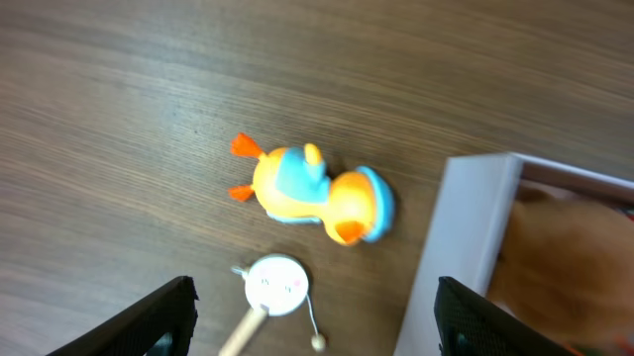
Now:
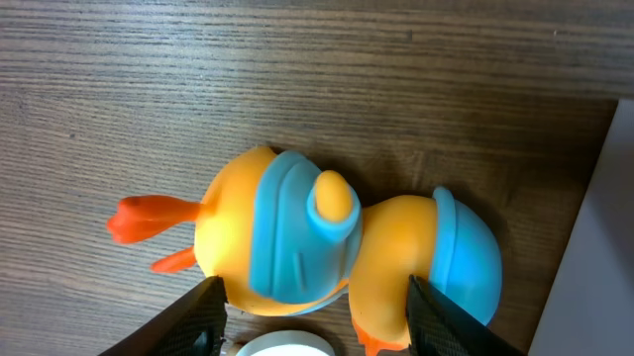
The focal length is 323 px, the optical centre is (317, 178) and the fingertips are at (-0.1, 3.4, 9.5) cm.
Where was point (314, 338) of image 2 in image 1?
[296, 260]
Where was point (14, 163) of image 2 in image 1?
[157, 140]
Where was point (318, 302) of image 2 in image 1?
[306, 207]
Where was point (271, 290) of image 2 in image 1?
[285, 189]
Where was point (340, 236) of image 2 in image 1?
[315, 175]
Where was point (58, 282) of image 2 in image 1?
[151, 213]
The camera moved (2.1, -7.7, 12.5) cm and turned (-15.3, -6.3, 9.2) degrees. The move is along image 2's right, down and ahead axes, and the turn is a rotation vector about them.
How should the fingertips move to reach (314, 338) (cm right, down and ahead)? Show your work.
Same point in image 1: (296, 260)
Lens distortion: small
Corrected for the turn = (296, 260) rotated by (15.3, 6.3, -9.2) degrees = (338, 172)
Shift in y = 172 - 338 = -166 px
Pixels from centre = 172 - 178 = -6 px
Depth = (focal length × move down - pixels from centre × move ahead) / shift = (323 × (-7.7) - (-6) × 12.5) / (-166) = (-2487.1 - (-75)) / (-166) = -2412.1 / (-166) = 14.5 cm
Right of the camera = (x - centre x) × depth / focal length = (314 - 317) × 14.5 / 323 = -0.1 cm
Down from the camera = (y - centre y) × depth / focal length = (338 - 178) × 14.5 / 323 = 7.2 cm
Offset = (right, down, depth) - fingertips = (-0.1, 7.2, 14.5) - (-0.1, 3.4, 9.5) = (0.0, 3.8, 5.0) cm
Would closing now pinch that exact spot? no
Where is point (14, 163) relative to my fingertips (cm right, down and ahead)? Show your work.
Same point in image 1: (157, 140)
Lens distortion: small
Corrected for the turn = (157, 140) rotated by (15.3, 6.3, -9.2) degrees = (180, 76)
Shift in x = 180 - 14 = 166 px
Pixels from centre = 180 - 317 = -137 px
Depth = (focal length × move right - pixels from centre × move ahead) / shift = (323 × 2.1 - (-137) × 12.5) / 166 = (678.3 - (-1712.5)) / 166 = 2390.8 / 166 = 14.4 cm
Right of the camera ≈ -13.7 cm
Down from the camera ≈ -0.7 cm
Offset = (right, down, depth) - fingertips = (-13.7, -0.7, 14.4) - (-0.1, 3.4, 9.5) = (-13.6, -4.1, 4.9) cm
Would closing now pinch that exact spot? no
